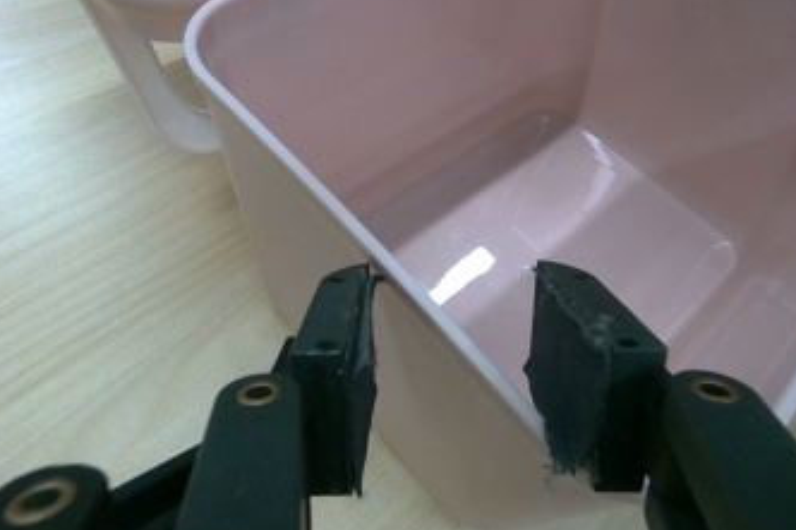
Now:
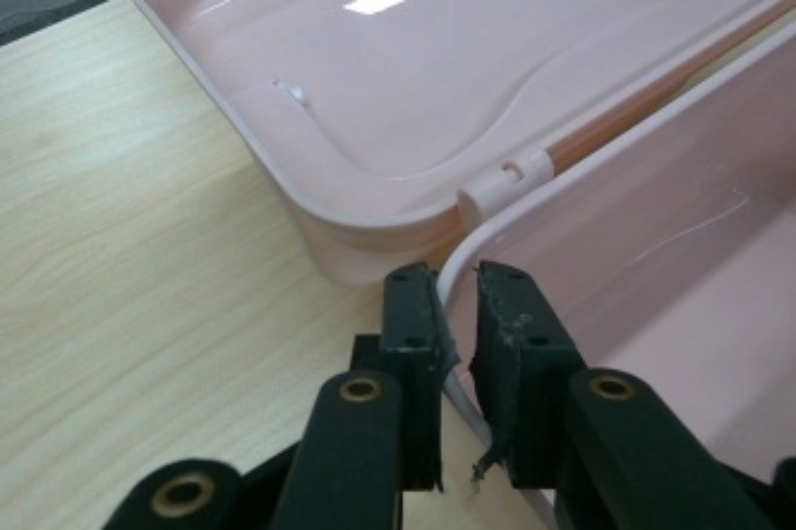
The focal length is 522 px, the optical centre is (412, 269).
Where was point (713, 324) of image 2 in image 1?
[514, 204]
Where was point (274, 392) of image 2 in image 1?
[123, 262]
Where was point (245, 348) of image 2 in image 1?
[97, 230]
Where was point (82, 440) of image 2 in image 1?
out of view
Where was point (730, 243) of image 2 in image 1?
[529, 147]
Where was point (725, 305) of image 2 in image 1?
[524, 190]
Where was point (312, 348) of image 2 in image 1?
[162, 228]
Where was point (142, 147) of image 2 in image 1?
[2, 73]
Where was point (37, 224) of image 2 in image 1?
out of view
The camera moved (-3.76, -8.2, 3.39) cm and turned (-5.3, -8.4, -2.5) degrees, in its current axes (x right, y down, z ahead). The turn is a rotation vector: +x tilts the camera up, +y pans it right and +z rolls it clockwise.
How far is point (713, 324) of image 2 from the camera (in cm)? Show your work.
In image 1: (514, 204)
Lens distortion: small
With the camera's turn undone = (514, 204) rotated by (5.3, 8.4, 2.5) degrees = (603, 157)
Parallax in y = 157 - 324 = -167 px
Pixels from centre = 157 - 269 = -112 px
Depth = (focal length * move down - pixels from centre * move ahead) / parallax = (522 * (-8.2) - (-112) * 3.39) / (-167) = (-4280.4 - (-379.68)) / (-167) = -3900.72 / (-167) = 23.4 cm
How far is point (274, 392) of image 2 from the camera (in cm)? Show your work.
In image 1: (123, 262)
Lens distortion: small
With the camera's turn undone = (123, 262) rotated by (5.3, 8.4, 2.5) degrees = (216, 205)
Parallax in y = 205 - 392 = -187 px
Pixels from centre = 205 - 269 = -64 px
Depth = (focal length * move down - pixels from centre * move ahead) / parallax = (522 * (-8.2) - (-64) * 3.39) / (-187) = (-4280.4 - (-216.96)) / (-187) = -4063.44 / (-187) = 21.7 cm
